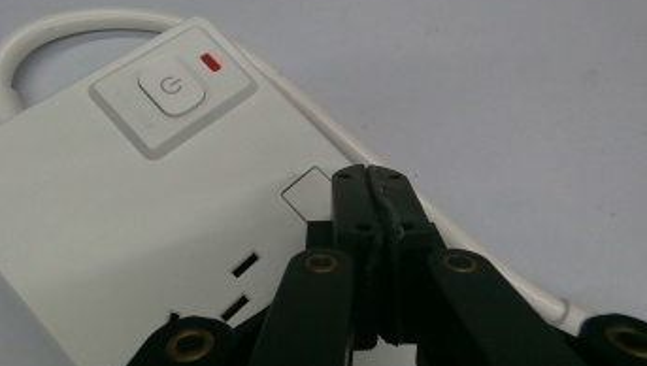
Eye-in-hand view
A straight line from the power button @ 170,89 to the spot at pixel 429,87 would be 10.2cm long.
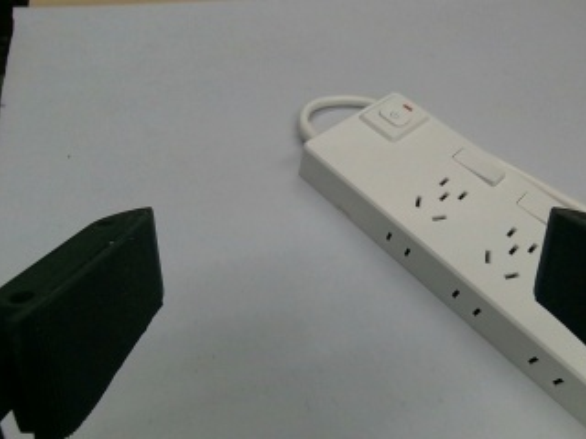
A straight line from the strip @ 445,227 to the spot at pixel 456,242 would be 1.0cm long.
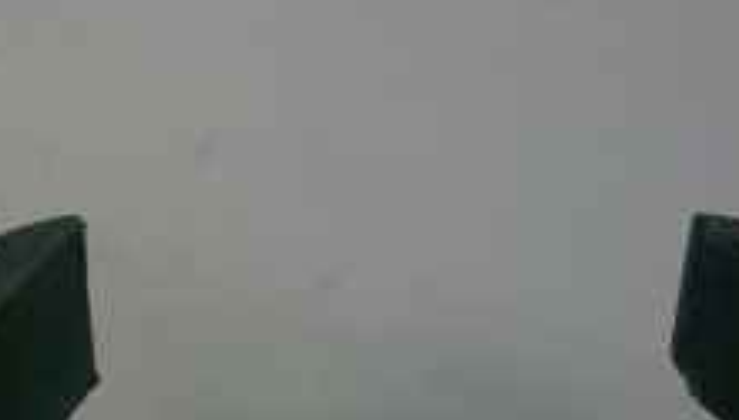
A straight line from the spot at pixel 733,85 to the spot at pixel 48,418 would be 23.5cm long.
